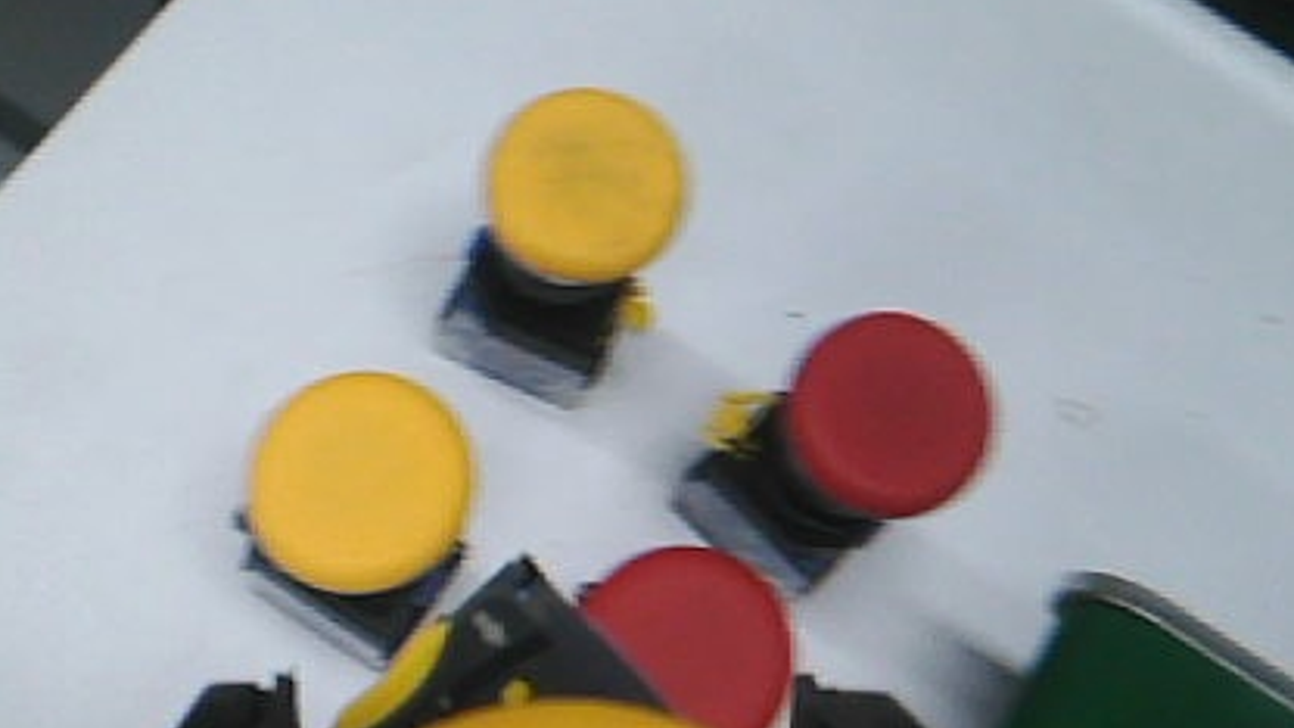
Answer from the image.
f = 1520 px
Where should a text box go to avoid covering the red button seen at column 888, row 402, right or left? Format: JSON
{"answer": "left"}
Counting objects from the left edge of the photo, would the yellow button seen at column 362, row 477 be counted before the red button seen at column 888, row 402? Format: JSON
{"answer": "yes"}
